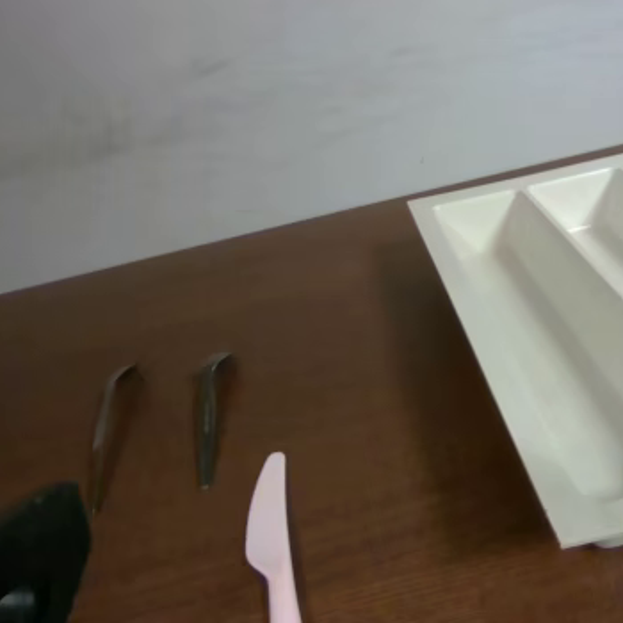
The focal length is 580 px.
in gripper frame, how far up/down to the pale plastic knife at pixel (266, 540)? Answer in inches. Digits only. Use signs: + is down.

6.4

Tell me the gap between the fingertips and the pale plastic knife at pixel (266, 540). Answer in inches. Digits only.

8.6

